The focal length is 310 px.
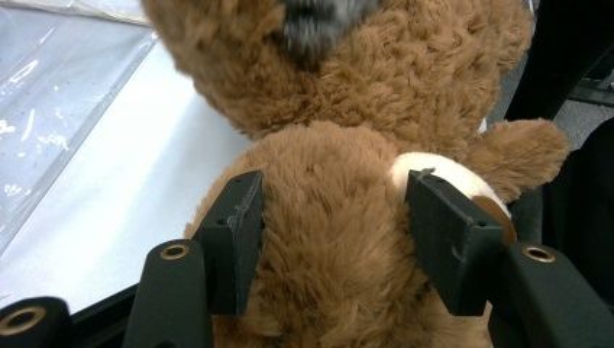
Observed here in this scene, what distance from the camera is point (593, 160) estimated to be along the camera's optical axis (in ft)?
0.95

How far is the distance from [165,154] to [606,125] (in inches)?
16.58

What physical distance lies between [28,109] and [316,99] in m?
0.26

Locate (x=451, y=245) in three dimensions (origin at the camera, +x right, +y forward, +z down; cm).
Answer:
(3.4, 7.2, 1.7)

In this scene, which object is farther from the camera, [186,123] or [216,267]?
[186,123]

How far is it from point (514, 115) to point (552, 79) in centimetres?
7.4

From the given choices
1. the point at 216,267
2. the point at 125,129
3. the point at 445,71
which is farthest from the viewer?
the point at 125,129

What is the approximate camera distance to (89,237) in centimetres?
20.0

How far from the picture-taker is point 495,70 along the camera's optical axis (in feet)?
0.52

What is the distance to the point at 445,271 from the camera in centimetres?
7.5

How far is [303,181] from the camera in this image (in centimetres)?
9.7

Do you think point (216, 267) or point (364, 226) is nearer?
point (216, 267)

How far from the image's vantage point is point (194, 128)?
24.1cm

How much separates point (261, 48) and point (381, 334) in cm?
11.2

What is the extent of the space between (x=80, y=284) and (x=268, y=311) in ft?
0.53

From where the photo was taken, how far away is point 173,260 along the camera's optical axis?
0.204ft

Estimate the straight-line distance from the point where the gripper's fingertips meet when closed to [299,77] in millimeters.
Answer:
59

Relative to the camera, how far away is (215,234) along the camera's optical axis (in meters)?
0.07

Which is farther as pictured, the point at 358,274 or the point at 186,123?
the point at 186,123

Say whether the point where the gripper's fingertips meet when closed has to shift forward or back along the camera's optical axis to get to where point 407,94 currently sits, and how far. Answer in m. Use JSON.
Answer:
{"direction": "forward", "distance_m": 0.023}

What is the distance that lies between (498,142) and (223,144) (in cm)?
17.8

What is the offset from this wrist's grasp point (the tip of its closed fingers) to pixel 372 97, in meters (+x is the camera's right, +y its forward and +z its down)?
(0.019, 0.027, -0.040)

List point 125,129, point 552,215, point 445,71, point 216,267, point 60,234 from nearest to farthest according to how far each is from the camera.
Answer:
point 216,267
point 445,71
point 60,234
point 125,129
point 552,215

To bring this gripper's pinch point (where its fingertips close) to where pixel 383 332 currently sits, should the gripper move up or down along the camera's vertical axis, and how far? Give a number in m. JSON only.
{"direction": "down", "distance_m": 0.035}

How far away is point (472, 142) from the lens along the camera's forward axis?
6.60 inches

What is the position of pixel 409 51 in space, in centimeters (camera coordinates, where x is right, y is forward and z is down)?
(4.7, 14.1, -5.5)

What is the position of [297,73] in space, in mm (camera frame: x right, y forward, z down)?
(-4, 140, -45)
